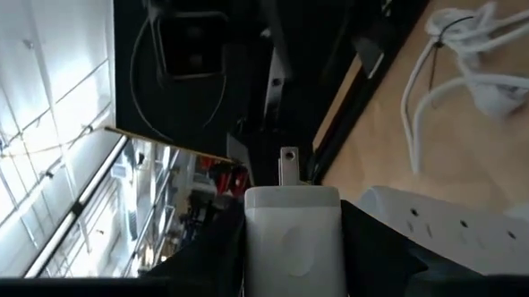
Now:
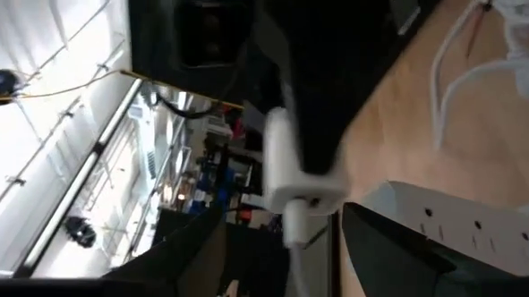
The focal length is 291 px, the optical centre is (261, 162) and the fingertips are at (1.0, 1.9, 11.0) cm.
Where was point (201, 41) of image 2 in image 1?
[185, 53]
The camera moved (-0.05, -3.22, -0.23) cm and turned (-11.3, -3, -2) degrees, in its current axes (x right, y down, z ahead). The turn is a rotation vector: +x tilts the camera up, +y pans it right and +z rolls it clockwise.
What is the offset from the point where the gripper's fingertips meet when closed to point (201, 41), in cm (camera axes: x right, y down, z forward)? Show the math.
In image 1: (185, 53)
Lens distortion: small
Corrected for the turn = (185, 53) rotated by (11.3, 3, 2) degrees = (199, -19)
Parallax in y = -19 − 41 = -60 px
Pixels from centre = -19 − 162 = -181 px
Depth = (focal length × move down − pixels from centre × move ahead) ÷ parallax = (291 × (-3.22) − (-181) × (-0.23)) ÷ (-60) = (-937.02 − 41.63) ÷ (-60) = -978.65 ÷ (-60) = 16.3 cm
Right of the camera = (x − centre x) × depth ÷ focal length = (201 − 261) × 16.3 ÷ 291 = -3.4 cm
Down from the camera = (y − centre y) × depth ÷ focal length = (41 − 162) × 16.3 ÷ 291 = -6.8 cm
Offset = (right, down, depth) − fingertips = (-3.4, -6.8, 16.3) − (1.0, 1.9, 11.0) = (-4.4, -8.7, 5.3) cm
If I closed now, would that point be between the fingertips? no
